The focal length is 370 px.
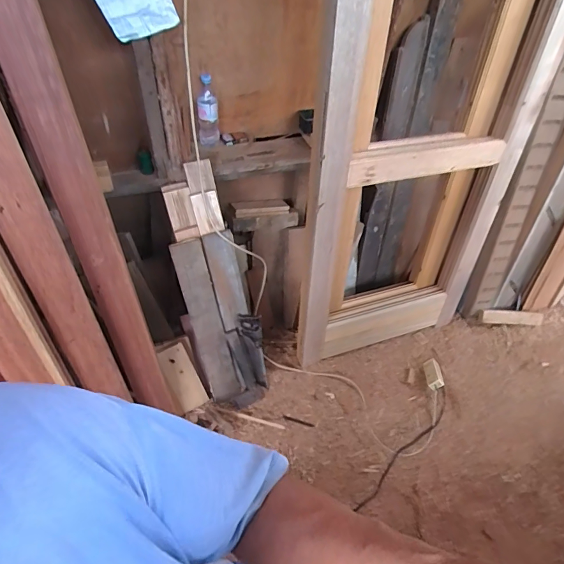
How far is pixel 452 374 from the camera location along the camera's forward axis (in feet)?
5.505

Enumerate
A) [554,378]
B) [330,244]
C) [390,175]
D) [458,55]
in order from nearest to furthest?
[390,175] → [330,244] → [458,55] → [554,378]

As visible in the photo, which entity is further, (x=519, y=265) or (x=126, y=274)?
(x=519, y=265)

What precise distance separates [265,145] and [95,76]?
0.604 meters

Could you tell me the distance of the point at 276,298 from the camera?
171.7 centimetres

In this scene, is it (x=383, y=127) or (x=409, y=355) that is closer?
(x=383, y=127)

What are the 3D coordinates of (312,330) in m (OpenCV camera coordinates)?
(0.125, 0.199, 1.534)

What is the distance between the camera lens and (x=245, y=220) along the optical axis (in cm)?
153.7

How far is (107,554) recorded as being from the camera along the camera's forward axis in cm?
20.1

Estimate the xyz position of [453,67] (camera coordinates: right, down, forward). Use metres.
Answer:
(0.684, -0.858, 1.486)

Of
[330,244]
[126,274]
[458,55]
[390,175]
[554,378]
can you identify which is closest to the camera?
[126,274]

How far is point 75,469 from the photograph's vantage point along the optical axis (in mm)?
200

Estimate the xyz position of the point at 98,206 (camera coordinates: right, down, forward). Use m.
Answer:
(-0.478, -0.197, 0.970)

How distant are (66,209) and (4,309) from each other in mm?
275

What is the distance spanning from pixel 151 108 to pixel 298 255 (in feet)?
2.607

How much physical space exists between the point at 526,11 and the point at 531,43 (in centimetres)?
9.3

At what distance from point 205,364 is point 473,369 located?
1.211 meters

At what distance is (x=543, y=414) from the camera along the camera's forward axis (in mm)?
1619

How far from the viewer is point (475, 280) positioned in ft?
5.772

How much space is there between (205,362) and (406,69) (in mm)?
1318

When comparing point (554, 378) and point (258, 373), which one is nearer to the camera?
point (258, 373)

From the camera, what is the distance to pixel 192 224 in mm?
1337

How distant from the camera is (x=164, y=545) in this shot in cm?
24.9
